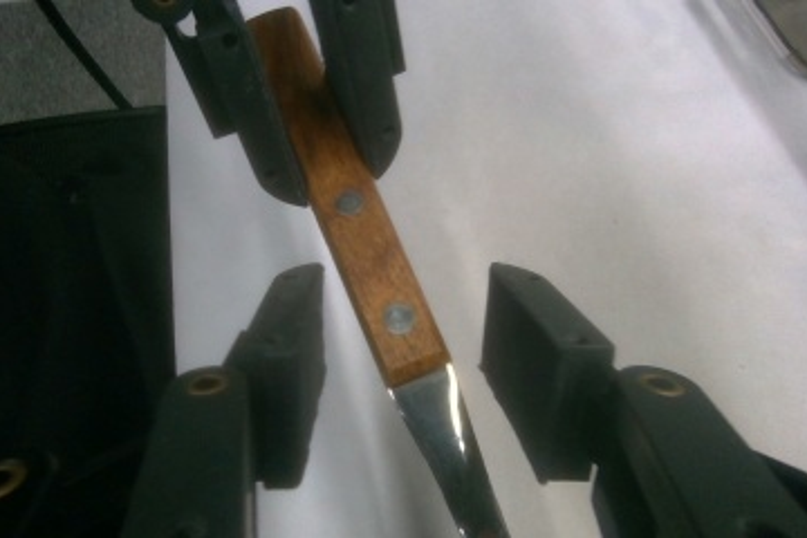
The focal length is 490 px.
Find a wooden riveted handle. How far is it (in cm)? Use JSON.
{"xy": [388, 299], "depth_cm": 9.0}
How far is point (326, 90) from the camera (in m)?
0.109
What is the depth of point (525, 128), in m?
0.172
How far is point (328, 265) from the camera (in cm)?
15.1
